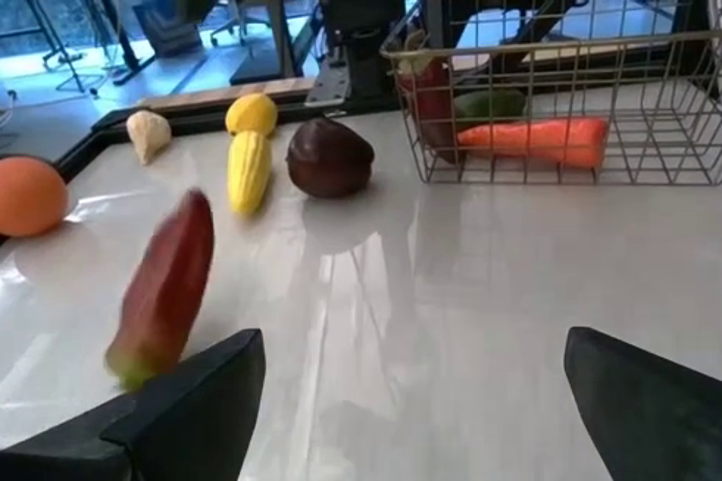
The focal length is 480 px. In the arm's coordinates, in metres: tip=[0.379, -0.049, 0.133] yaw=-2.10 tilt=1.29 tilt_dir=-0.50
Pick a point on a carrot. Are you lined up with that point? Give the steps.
Carrot: pixel (563, 140)
Where the gripper would land if lowered straight down: below the picture
Offset right in the picture ≈ 0.139 m
Offset up in the picture ≈ 0.300 m
Picture right, in the arm's axes = (cos(yaw), sin(yaw)) = (cos(-2.10), sin(-2.10)) = (-0.505, -0.863)
Picture up, in the arm's axes = (-sin(yaw), cos(yaw)) = (0.863, -0.505)
Move = offset right · picture right + offset up · picture up = 0.139 · (-0.505, -0.863) + 0.300 · (0.863, -0.505) = (0.189, -0.271) m
Goal = tip + move = (0.379, -0.049) + (0.189, -0.271) = (0.568, -0.320) m
Distance to move = √(0.189² + (-0.271)²) = 0.330 m
Lined up (within 0.02 m)? 0.330 ≥ 0.02, so no
